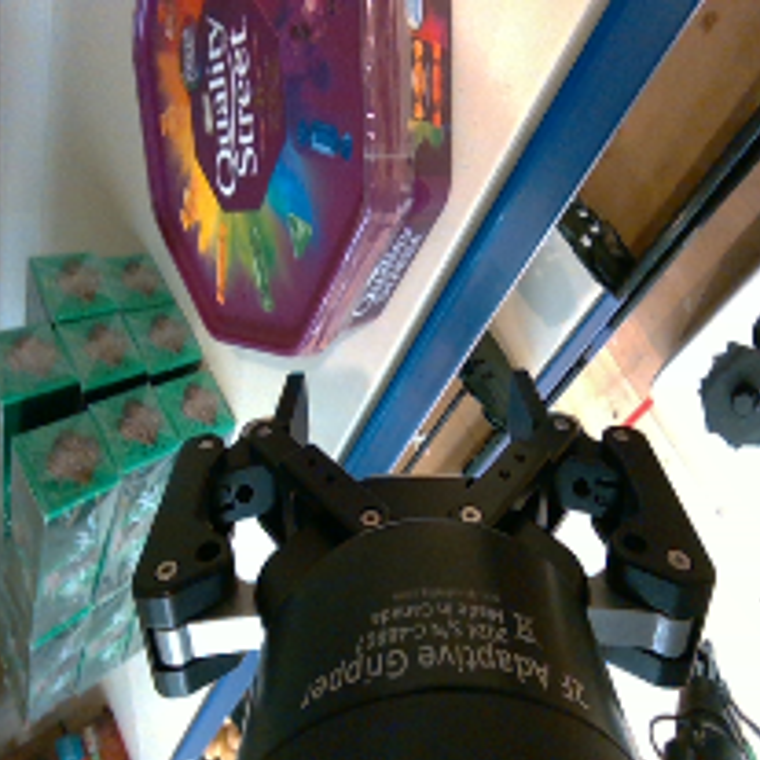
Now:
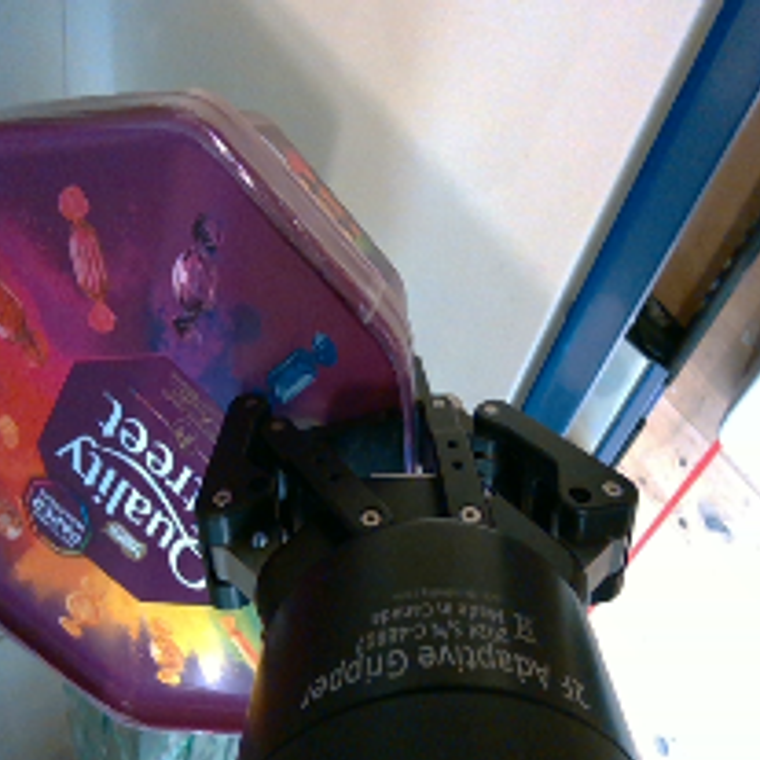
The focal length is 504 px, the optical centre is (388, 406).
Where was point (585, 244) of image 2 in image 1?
[552, 77]
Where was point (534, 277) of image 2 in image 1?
[496, 107]
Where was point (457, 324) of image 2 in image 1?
hidden
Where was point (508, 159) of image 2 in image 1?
out of view
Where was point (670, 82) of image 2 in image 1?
out of view
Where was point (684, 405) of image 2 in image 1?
[623, 360]
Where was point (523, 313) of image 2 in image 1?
[481, 147]
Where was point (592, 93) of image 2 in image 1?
out of view
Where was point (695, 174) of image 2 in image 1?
[669, 23]
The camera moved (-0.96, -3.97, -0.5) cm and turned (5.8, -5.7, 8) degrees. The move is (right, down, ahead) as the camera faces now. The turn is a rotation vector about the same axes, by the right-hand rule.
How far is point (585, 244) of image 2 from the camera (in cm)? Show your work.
Same point in image 1: (552, 77)
Lens distortion: too large to triangulate
Depth by eye ≈ 21.6 cm
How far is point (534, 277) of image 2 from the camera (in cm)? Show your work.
Same point in image 1: (496, 107)
Lens distortion: too large to triangulate
Depth by eye ≈ 23.1 cm
